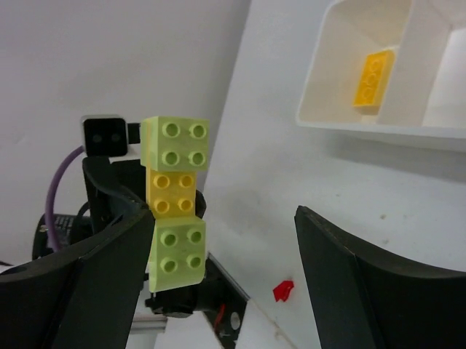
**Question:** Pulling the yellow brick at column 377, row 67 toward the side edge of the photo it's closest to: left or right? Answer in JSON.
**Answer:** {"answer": "right"}

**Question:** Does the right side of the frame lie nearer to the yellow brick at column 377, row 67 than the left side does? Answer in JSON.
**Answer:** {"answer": "yes"}

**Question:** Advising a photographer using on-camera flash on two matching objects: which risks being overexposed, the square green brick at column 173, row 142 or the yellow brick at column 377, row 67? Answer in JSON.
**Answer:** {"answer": "the square green brick"}

